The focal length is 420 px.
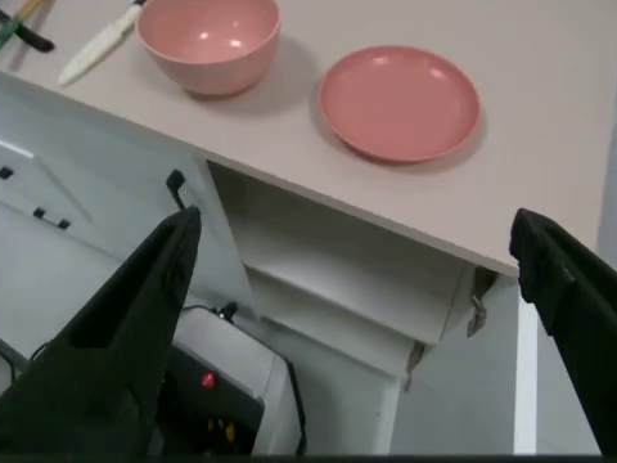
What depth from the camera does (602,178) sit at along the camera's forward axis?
38.9cm

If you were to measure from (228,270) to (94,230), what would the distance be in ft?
1.435

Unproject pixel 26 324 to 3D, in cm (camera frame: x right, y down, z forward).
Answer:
(-77.4, 25.6, 118.3)

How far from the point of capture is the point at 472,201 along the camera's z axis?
38.5 centimetres

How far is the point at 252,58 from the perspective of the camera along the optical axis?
1.335 feet

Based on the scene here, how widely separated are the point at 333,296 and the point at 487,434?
0.383 metres

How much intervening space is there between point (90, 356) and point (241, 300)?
90.5 centimetres

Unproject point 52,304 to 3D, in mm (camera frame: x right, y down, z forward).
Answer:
(-715, 203, 1201)

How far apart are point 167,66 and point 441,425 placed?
519 mm

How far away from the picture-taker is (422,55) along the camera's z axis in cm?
46.0

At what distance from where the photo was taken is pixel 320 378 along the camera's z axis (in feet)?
3.420

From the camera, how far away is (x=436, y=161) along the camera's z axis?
41.1 cm

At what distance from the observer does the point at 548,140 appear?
0.416 metres

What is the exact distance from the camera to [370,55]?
1.535 feet

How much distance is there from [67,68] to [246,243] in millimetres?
388

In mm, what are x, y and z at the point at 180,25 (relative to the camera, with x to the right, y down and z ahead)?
(-143, -230, 473)

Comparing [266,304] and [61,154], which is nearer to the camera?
[61,154]

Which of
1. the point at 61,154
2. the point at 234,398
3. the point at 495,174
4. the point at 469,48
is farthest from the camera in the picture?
the point at 234,398

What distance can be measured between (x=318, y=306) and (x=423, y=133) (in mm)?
631

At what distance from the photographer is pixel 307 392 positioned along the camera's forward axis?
3.387ft

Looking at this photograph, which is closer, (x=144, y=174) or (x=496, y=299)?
(x=496, y=299)

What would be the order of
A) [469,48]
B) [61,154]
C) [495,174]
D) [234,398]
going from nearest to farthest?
[495,174] < [469,48] < [61,154] < [234,398]

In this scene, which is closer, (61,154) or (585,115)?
(585,115)
